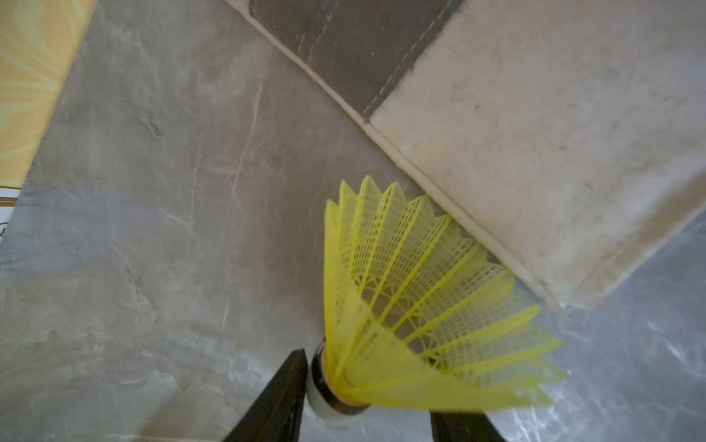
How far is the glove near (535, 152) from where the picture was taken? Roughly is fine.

0.08 m

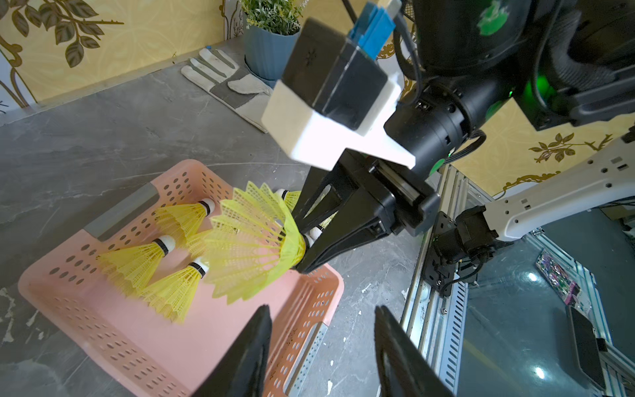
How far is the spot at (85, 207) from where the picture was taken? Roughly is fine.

0.32 m

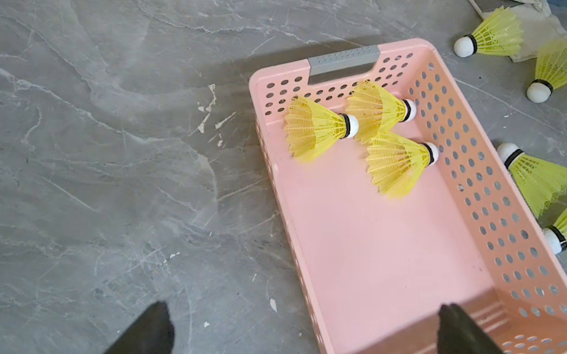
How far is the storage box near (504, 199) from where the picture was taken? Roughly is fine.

0.33 m

